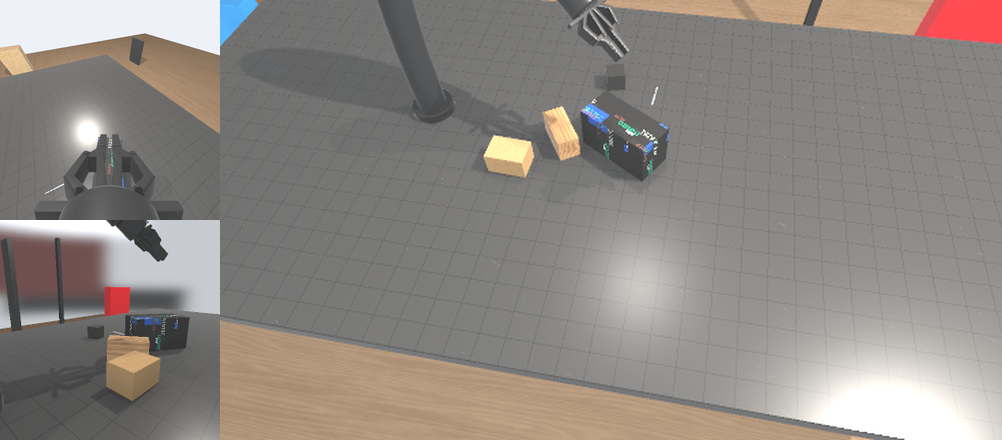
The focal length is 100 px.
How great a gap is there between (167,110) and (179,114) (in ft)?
0.172

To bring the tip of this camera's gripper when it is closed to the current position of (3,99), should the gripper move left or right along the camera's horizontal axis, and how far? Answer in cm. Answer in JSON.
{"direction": "left", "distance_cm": 61.5}

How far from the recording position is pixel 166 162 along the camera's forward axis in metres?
0.342

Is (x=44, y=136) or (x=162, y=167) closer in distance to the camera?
(x=162, y=167)

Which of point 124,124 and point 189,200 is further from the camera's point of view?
point 124,124

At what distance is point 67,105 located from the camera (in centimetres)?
53.4

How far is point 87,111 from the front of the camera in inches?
19.78

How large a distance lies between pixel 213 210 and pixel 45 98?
79.4cm

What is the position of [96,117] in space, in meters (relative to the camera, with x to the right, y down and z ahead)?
(-0.064, 0.035, 0.477)

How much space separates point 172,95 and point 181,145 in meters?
1.757

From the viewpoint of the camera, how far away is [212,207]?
26.8 centimetres

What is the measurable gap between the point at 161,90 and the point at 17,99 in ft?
6.879

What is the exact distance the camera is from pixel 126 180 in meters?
0.312

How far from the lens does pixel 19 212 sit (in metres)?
0.267

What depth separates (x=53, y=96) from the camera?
0.580 metres

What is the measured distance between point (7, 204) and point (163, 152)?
0.508 meters

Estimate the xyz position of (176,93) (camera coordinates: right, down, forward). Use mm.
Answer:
(1279, -319, 1879)

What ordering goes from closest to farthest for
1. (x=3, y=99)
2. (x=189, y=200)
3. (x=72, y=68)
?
(x=189, y=200) → (x=3, y=99) → (x=72, y=68)

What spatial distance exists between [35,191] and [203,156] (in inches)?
22.37

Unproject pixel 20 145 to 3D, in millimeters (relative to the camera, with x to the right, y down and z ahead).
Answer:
(-356, 141, 390)

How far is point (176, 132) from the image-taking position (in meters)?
0.417

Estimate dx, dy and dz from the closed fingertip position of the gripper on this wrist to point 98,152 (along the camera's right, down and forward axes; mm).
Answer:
(-11, -3, -47)

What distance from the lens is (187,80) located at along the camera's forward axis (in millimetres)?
2151

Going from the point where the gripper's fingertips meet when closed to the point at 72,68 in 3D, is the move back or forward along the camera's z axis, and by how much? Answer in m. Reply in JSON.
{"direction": "forward", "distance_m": 0.665}

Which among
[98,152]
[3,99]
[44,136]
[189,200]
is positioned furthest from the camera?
[3,99]

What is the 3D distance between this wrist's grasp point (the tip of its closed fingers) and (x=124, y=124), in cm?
30.6

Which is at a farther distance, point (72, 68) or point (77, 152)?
point (72, 68)
